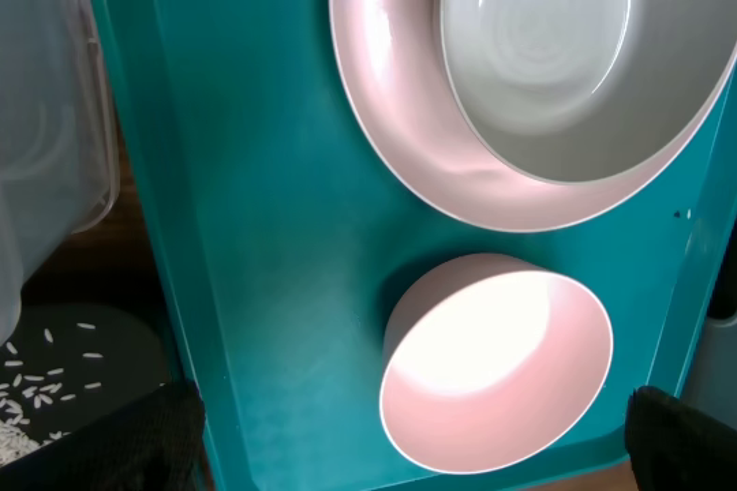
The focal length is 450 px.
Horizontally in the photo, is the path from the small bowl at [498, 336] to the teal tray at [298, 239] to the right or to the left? left
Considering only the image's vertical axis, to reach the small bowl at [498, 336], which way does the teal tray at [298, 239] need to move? down
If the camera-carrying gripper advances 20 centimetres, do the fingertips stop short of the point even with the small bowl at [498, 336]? no
